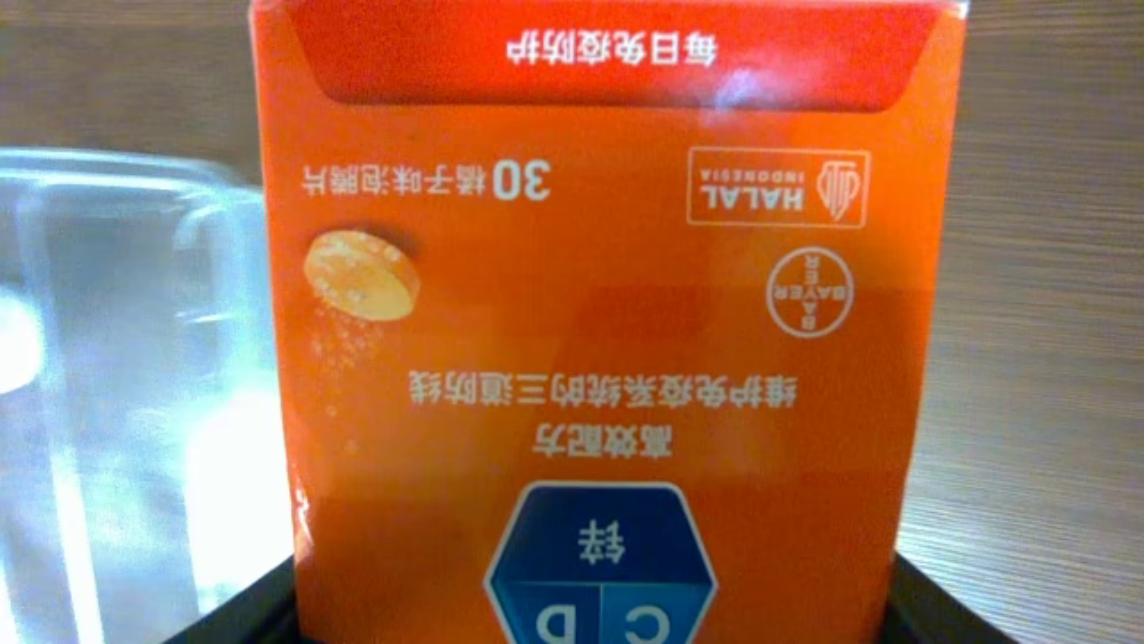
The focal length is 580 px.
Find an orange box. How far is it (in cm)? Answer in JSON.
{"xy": [605, 194], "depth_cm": 5.7}
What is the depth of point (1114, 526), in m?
0.240
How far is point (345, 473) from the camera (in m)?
0.060
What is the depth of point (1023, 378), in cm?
23.5
